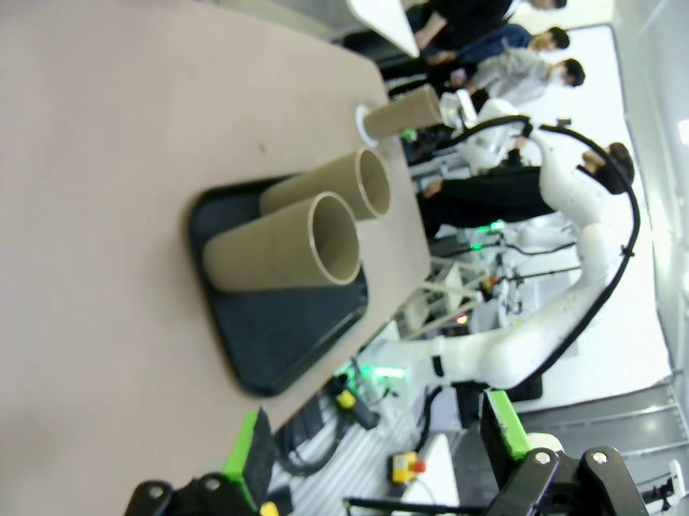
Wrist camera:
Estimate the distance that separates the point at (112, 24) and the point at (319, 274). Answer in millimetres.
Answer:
It's about 368 millimetres.
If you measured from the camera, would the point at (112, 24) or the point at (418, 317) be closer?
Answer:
The point at (112, 24), I think.
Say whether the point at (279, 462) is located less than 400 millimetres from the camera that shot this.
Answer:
No
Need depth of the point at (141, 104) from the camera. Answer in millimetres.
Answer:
The point at (141, 104) sits about 362 millimetres away.
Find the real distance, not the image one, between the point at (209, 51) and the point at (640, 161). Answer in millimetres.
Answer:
Straight line: 4157 millimetres.
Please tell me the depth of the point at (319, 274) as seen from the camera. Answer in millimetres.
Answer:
It's roughly 340 millimetres from the lens.
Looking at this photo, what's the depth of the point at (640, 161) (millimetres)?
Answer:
Approximately 3051 millimetres.
